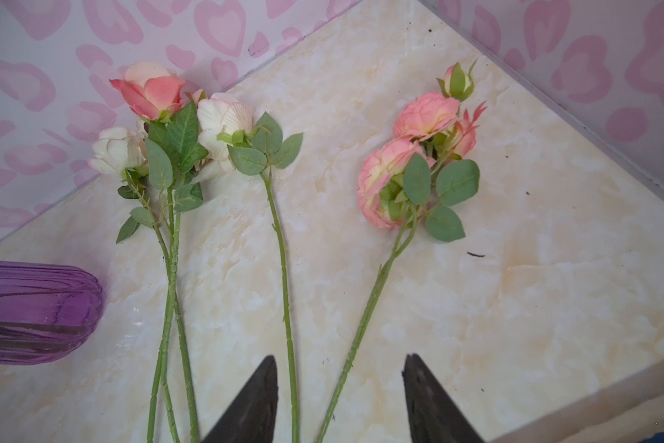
- Seen from the camera, would moving rightward make the gripper's sideways miss of the purple vase worse?
[1] no
[2] yes
- 2
- Relative to the purple vase, is the camera's pointing error a leftward one?
[1] no
[2] yes
- 1
